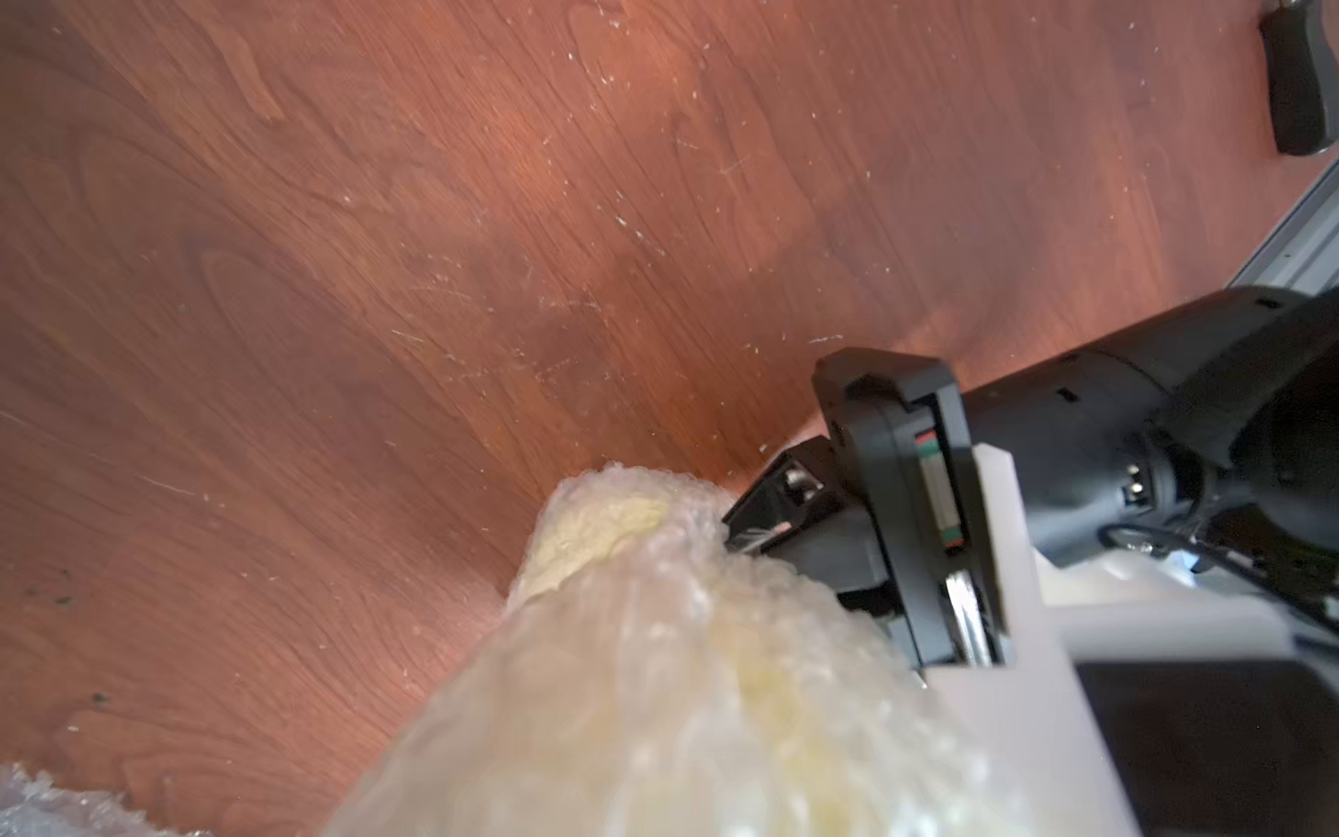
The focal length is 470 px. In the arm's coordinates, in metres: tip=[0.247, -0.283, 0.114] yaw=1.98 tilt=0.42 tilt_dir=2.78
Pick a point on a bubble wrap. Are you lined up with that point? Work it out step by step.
Bubble wrap: pixel (676, 695)
Going straight down, the gripper lands at: (587, 518)
Offset right in the picture ≈ -0.004 m
Offset up in the picture ≈ 0.016 m, after correcting for the viewing angle (in raw pixels, the point is below the landing spot)
Picture right, in the arm's axes = (cos(yaw), sin(yaw)) = (cos(1.98), sin(1.98)) = (-0.398, 0.917)
Picture up, in the arm's axes = (-sin(yaw), cos(yaw)) = (-0.917, -0.398)
Move = offset right × picture right + offset up × picture up = -0.004 × (-0.398, 0.917) + 0.016 × (-0.917, -0.398) = (-0.013, -0.010) m
Goal = tip + move = (0.247, -0.283) + (-0.013, -0.010) = (0.234, -0.293) m
Distance to move = √((-0.013)² + (-0.010)²) = 0.016 m
Lined up (within 0.02 m)? 0.016 < 0.02, so yes
